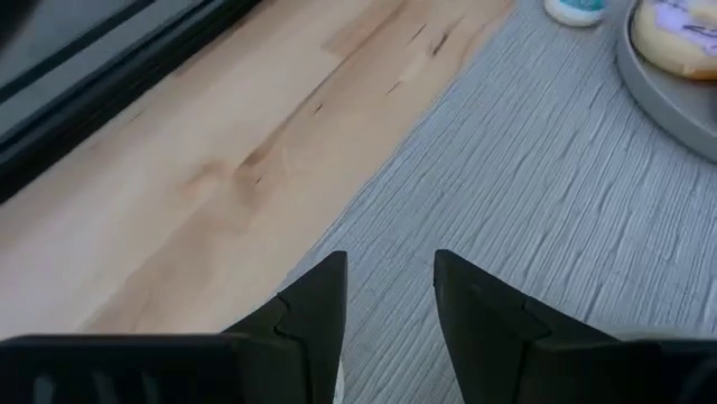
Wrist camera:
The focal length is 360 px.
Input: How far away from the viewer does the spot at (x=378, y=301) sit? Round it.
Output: 19 cm
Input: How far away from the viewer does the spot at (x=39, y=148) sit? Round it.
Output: 21 cm
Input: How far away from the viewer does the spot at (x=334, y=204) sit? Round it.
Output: 21 cm
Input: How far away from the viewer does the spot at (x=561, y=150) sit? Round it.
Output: 23 cm
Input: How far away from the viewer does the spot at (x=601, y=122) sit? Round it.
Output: 25 cm
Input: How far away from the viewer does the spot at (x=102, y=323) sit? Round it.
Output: 18 cm
